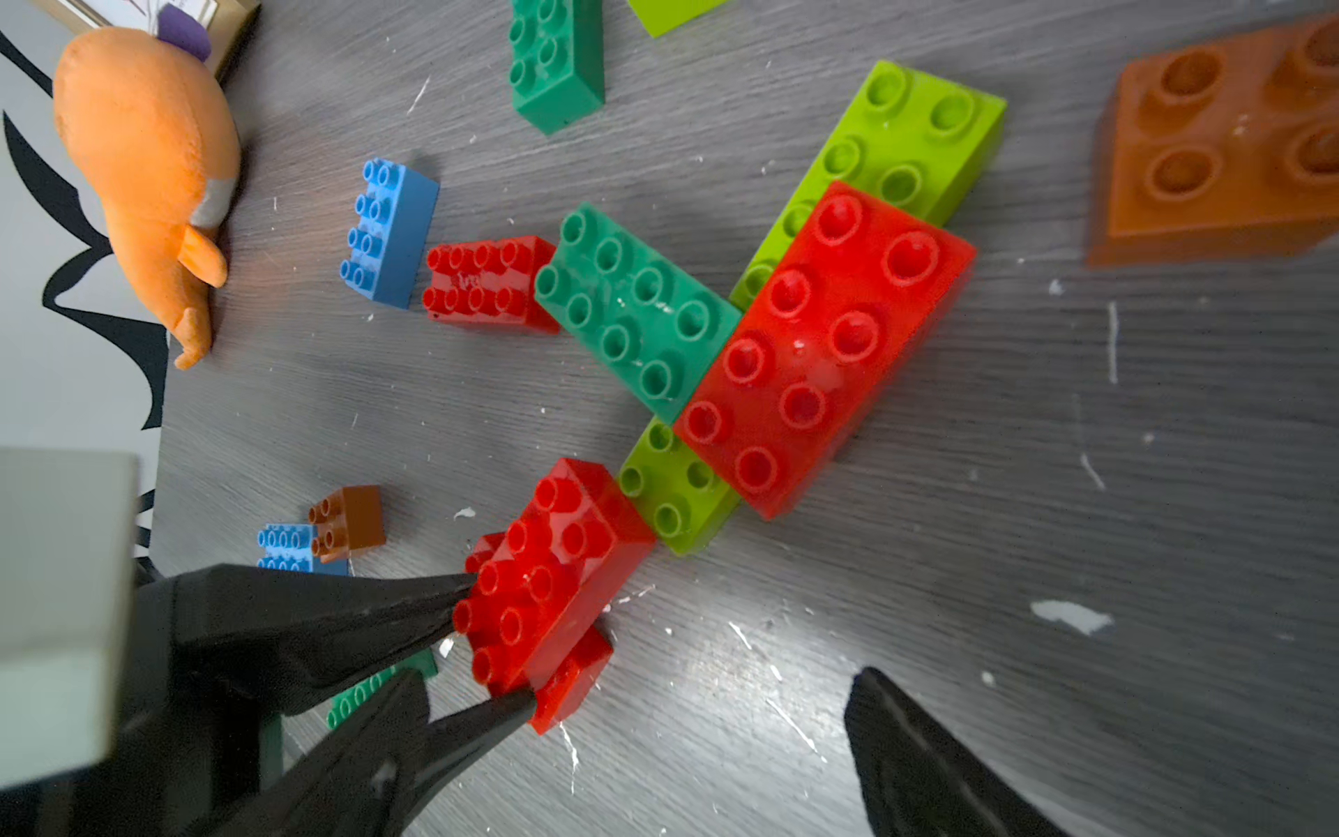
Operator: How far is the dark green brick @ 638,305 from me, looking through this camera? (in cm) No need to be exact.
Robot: 13cm
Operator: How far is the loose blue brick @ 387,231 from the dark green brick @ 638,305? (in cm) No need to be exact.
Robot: 18cm
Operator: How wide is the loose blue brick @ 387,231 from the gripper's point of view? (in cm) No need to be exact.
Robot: 4cm
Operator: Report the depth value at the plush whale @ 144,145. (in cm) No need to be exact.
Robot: 35cm
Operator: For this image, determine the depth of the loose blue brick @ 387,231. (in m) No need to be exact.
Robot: 0.24m
